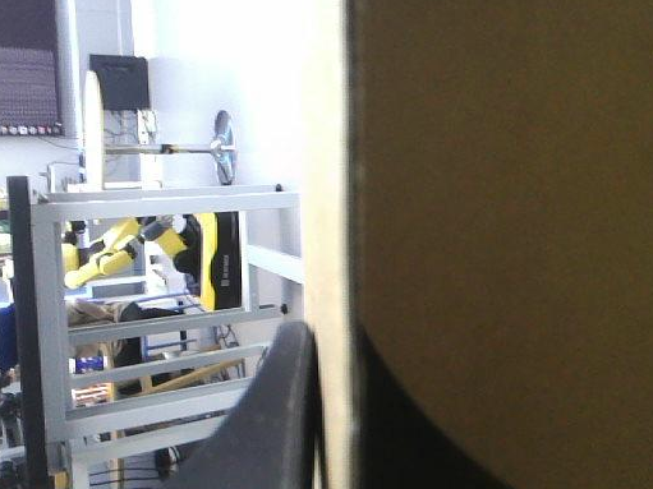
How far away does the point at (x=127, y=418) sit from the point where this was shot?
The depth is 125.2 cm.

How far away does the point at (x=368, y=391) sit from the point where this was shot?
The depth is 9.0 cm.

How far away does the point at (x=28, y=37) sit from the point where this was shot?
The depth is 397.8 cm.

